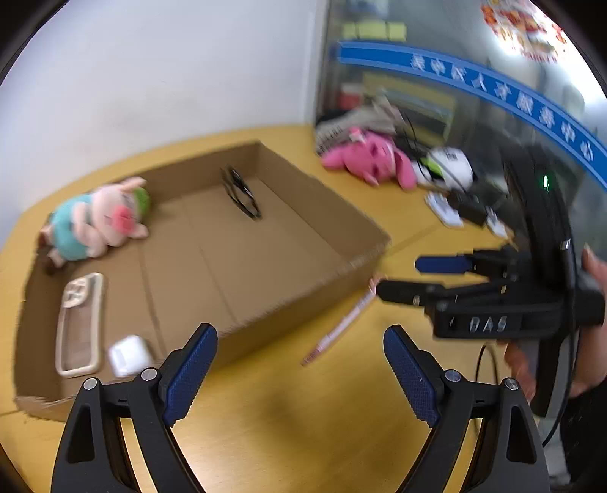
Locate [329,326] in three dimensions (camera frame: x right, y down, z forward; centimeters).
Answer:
(3.4, 7.3, 25.1)

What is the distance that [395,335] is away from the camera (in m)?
0.096

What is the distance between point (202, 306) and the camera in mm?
247

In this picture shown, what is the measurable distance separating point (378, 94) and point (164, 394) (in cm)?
105.3

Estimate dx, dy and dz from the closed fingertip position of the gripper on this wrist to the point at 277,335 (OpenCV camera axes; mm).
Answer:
(-21, 39, 91)

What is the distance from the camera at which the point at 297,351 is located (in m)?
0.227

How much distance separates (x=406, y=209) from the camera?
1.513ft

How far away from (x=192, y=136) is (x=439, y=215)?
0.874 m

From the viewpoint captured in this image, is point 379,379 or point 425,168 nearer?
point 379,379

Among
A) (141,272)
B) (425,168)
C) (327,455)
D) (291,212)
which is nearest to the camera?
(327,455)

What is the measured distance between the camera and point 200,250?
308mm

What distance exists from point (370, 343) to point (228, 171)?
40.0 cm

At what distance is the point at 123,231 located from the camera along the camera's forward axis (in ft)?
0.890

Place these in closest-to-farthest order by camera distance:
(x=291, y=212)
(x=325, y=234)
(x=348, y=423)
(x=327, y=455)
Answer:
(x=327, y=455), (x=348, y=423), (x=325, y=234), (x=291, y=212)

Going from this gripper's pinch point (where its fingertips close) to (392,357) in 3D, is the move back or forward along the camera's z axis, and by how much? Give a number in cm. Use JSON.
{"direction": "back", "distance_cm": 3.6}

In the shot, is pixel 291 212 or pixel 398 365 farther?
pixel 291 212

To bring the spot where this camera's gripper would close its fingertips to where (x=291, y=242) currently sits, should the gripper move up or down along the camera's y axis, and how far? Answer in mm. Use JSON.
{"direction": "up", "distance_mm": 63}

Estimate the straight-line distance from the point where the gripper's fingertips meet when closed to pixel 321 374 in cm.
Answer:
11.4

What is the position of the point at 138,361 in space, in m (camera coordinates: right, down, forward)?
(-0.153, 0.095, 0.166)

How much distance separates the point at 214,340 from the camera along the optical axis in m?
0.103

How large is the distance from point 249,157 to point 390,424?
494 millimetres

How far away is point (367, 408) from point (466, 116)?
32.58 inches

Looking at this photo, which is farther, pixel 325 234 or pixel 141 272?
pixel 325 234

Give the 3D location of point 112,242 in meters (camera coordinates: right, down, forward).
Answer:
(-0.286, -0.028, 0.271)

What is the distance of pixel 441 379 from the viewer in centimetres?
6.5

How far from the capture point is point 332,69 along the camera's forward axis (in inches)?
30.85

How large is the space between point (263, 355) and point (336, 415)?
0.094 m
